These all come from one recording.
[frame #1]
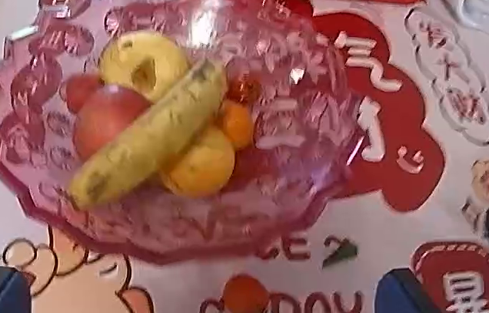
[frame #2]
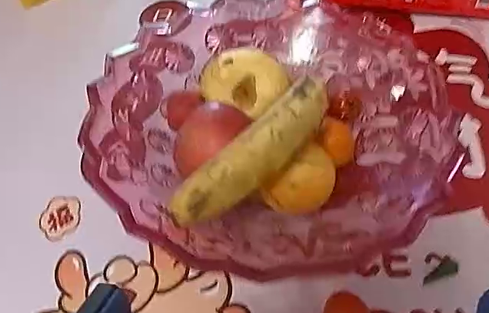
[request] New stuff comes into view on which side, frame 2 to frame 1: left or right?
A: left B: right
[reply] B
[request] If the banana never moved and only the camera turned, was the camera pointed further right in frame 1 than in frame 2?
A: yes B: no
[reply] A
